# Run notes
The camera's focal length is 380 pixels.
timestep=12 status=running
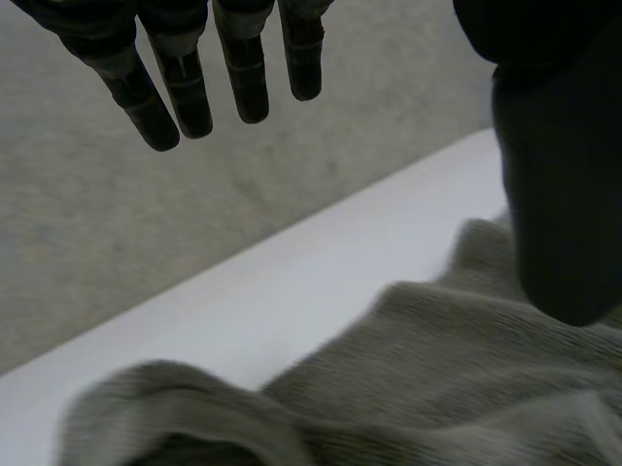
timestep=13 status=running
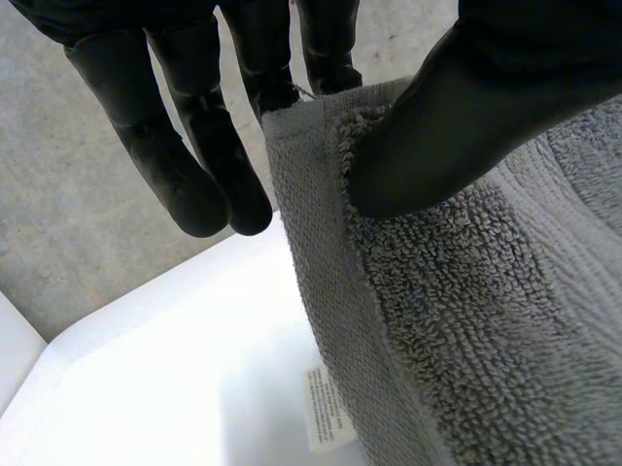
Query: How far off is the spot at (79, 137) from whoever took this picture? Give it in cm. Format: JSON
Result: {"value_cm": 51.9}
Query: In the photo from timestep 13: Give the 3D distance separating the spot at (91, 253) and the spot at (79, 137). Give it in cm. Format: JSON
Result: {"value_cm": 16.6}
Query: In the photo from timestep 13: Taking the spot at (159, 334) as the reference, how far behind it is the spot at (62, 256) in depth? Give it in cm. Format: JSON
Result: {"value_cm": 12.4}
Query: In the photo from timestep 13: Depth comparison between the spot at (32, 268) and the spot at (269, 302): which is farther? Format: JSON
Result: {"value": "spot at (32, 268)"}
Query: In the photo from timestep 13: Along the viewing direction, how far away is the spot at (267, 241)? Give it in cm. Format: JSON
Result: {"value_cm": 53.8}
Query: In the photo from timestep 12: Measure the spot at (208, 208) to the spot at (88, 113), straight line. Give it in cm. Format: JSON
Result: {"value_cm": 22.8}
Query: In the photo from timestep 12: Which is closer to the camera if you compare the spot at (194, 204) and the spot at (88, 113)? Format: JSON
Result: {"value": "spot at (88, 113)"}
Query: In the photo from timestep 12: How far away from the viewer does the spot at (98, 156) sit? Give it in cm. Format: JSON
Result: {"value_cm": 57.7}
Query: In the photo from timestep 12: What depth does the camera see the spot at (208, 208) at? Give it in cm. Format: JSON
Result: {"value_cm": 66.9}
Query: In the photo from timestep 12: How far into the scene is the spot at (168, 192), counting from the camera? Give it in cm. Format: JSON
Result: {"value_cm": 63.4}
